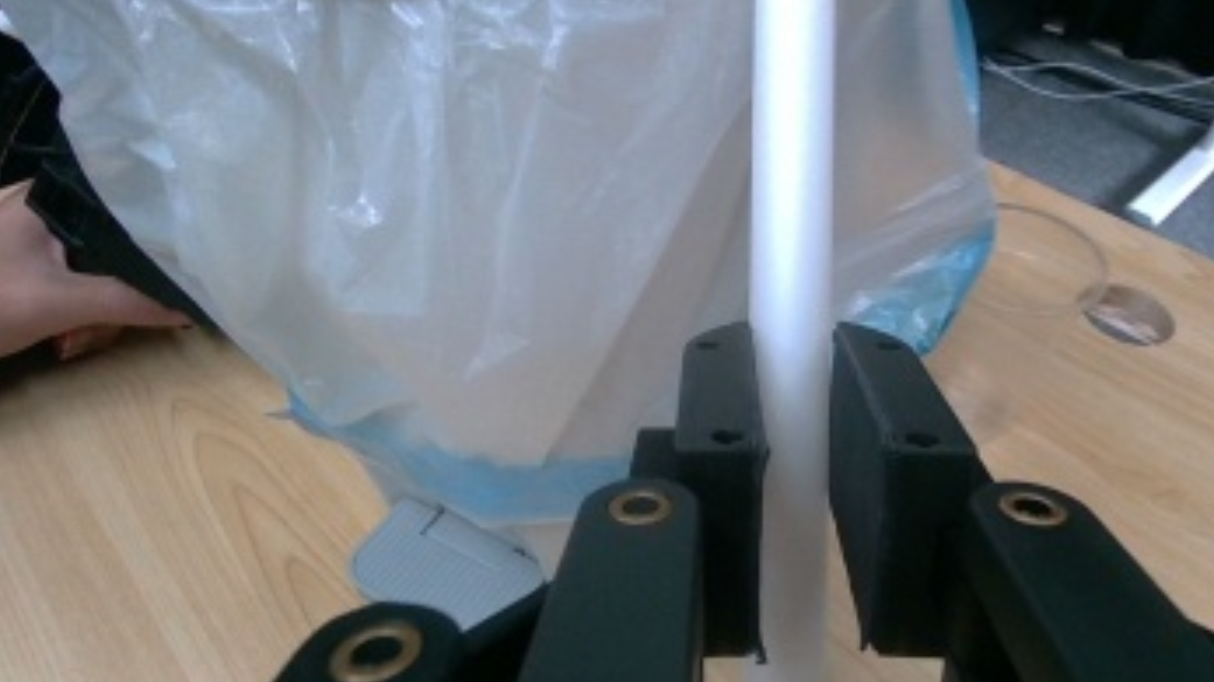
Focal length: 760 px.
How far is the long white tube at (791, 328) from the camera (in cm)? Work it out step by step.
True size ≈ 1.0 cm
Endpoints: (753, 328), (830, 329)
Apparent size = √((830 − 753)² + (329 − 328)²) = 77 px
Distance = focal length × true size / apparent size = 760 × 1.0 / 77 = 9.9 cm
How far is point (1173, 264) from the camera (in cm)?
45.3
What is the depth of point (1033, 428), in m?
0.361
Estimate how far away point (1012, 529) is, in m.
0.068
